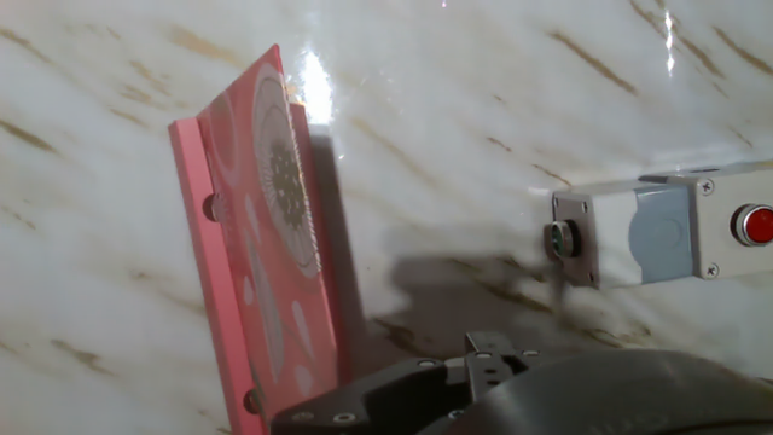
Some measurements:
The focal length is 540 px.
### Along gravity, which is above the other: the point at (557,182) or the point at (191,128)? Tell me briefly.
The point at (191,128) is higher.

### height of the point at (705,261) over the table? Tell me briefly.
Its height is 8.3 cm.

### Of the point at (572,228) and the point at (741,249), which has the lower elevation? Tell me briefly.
The point at (572,228) is lower.

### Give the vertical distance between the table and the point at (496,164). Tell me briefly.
Its height is 0.0 cm.

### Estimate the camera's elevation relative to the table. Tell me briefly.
The camera is at 44.7 cm.

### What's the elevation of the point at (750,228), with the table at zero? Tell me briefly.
It's 9.4 cm up.

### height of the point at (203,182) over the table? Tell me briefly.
Its height is 2.7 cm.

